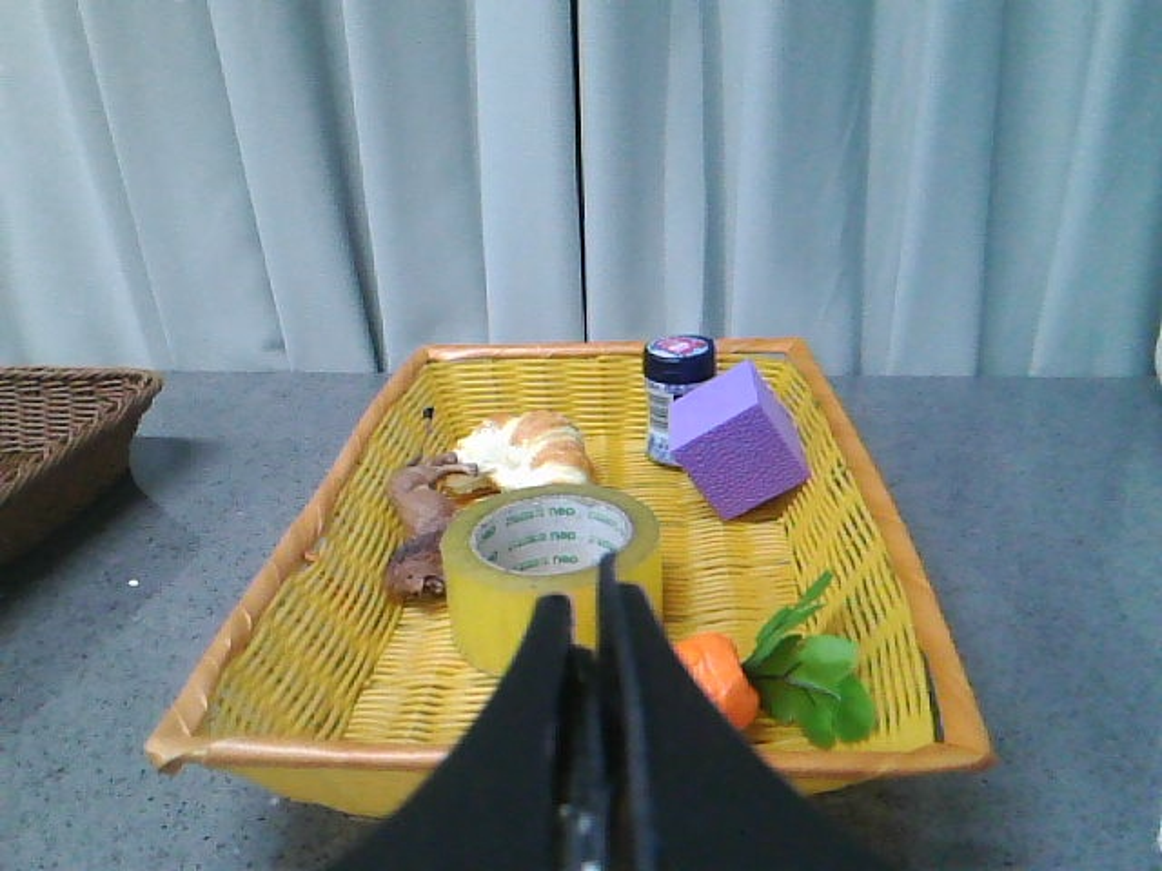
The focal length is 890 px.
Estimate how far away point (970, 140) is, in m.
0.685
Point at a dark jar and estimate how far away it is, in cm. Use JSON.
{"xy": [670, 392], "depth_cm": 57.8}
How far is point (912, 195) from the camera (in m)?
0.705
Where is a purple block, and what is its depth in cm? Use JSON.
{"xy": [739, 441], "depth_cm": 51.1}
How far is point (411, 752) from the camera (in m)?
0.304
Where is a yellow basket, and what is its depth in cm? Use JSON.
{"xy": [275, 601], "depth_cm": 39.7}
